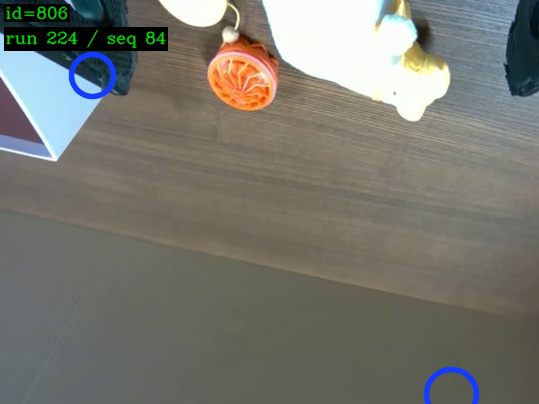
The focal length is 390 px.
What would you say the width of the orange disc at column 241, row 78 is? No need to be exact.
From the image, the width of the orange disc at column 241, row 78 is estimated at 5 centimetres.
